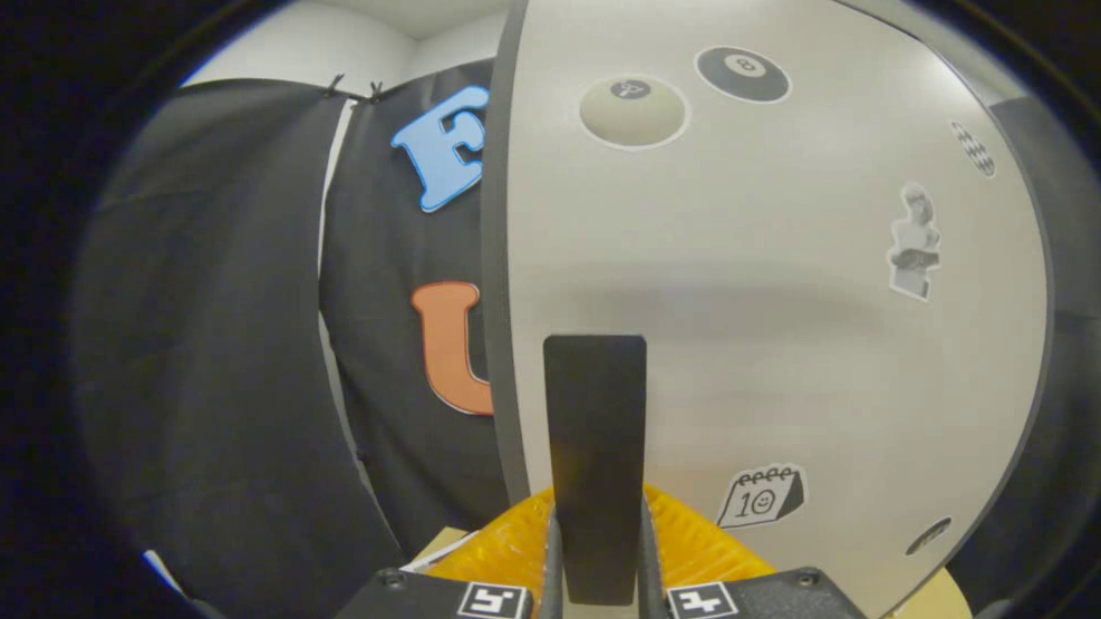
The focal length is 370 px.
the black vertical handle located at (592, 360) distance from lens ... 4 in
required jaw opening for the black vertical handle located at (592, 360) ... 1 in
